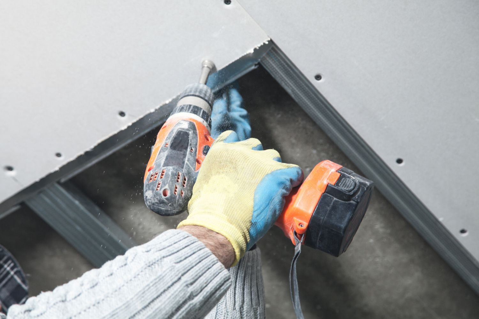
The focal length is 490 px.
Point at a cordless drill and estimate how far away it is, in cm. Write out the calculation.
Location: (304, 204)
Opposite edges: (156, 139), (360, 221)
Size in pixels = sqrt((360 - 156)^2 + (221 - 139)^2) = 220 px
Physical size: about 23.9 cm
Distance = focal length * physical size / size in pixels = 490 * 23.9 / 220 = 53.2 cm
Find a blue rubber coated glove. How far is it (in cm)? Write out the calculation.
Location: (240, 190)
Opposite edges: (218, 233), (262, 148)
Size in pixels = sqrt((262 - 218)^2 + (233 - 148)^2) = 96 px
Physical size: about 10.1 cm
Distance = focal length * physical size / size in pixels = 490 * 10.1 / 96 = 51.6 cm
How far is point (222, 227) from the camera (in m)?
0.483
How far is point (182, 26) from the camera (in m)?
0.648
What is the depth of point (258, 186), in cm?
51.8
